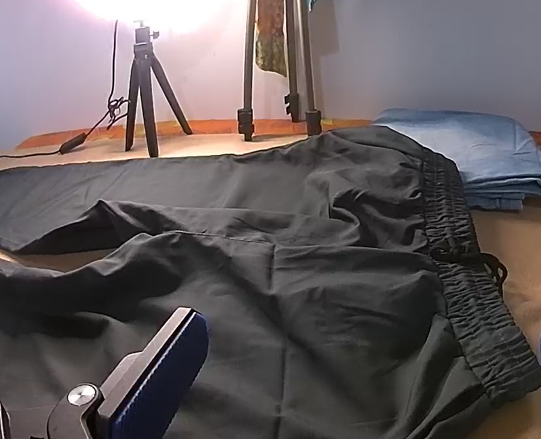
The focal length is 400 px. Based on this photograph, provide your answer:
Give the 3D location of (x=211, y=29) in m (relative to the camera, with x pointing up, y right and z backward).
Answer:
(0.337, -0.122, -0.679)

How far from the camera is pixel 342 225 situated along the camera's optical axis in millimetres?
422

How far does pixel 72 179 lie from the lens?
2.065 feet

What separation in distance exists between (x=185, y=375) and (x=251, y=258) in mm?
262

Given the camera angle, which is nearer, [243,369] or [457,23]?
[243,369]

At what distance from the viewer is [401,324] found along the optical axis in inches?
11.89

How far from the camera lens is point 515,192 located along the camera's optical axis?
1.387ft

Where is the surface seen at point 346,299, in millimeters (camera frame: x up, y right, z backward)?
(-64, 59, -317)

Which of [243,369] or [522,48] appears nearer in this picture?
[243,369]

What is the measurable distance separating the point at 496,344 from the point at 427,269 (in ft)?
0.318

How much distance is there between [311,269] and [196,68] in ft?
1.741

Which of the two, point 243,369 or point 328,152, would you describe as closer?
point 243,369

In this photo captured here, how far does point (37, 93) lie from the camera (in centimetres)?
82.2

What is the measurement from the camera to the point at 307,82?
2.052 feet

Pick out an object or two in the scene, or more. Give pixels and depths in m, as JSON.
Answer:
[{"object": "folded light-blue cloth", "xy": [485, 153], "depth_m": 0.484}, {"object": "waistband", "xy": [488, 330], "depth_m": 0.273}]

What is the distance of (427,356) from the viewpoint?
0.274 m

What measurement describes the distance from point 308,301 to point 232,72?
0.528 m

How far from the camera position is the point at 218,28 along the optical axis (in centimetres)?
67.3
